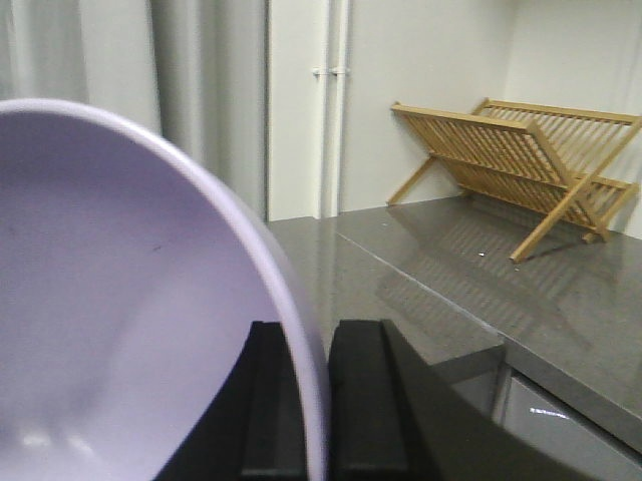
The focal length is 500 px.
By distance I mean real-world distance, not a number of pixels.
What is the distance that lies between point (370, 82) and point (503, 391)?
30.08 inches

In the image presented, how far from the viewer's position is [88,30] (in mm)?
944

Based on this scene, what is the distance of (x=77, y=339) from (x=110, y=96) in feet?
3.083

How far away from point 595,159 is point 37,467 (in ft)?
3.942

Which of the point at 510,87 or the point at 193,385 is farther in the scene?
the point at 510,87

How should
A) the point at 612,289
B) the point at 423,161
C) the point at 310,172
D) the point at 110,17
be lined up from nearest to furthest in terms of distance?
the point at 612,289 → the point at 110,17 → the point at 310,172 → the point at 423,161

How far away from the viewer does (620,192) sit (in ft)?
3.668

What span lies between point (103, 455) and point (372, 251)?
89.5cm

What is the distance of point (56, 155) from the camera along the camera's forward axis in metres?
0.121

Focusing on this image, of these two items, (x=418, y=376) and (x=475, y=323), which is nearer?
(x=418, y=376)

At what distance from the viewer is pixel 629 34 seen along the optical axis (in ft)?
3.585

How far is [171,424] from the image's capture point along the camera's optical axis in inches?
5.87

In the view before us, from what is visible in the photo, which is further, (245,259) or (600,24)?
(600,24)

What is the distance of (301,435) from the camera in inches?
2.94

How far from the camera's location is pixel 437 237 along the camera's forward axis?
43.88 inches

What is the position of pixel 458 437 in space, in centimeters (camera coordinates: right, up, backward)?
(1.9, -3.0, -6.9)

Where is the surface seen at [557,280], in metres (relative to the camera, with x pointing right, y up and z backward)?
(0.431, -0.101, -0.913)

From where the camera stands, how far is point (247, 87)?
1.093 meters

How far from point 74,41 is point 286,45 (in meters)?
0.416

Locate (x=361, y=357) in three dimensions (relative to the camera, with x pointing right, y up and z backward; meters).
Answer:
(0.008, -0.026, -0.099)

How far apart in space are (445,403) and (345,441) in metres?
0.017

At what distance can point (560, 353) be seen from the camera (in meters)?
0.702

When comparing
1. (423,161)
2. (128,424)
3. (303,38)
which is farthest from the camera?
(423,161)
